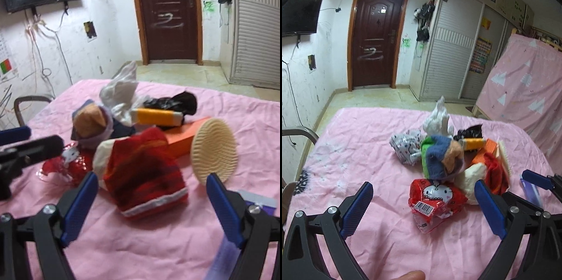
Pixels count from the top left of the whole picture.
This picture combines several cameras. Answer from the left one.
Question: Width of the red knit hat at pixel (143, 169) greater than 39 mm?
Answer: yes

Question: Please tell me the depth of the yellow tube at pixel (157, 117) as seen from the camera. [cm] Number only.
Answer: 19.0

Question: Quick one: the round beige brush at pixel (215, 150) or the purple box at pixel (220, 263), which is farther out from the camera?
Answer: round beige brush

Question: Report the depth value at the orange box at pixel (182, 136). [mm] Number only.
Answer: 181

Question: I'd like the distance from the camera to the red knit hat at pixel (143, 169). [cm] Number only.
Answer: 13.7

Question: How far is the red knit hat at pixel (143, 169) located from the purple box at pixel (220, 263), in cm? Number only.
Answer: 9.8

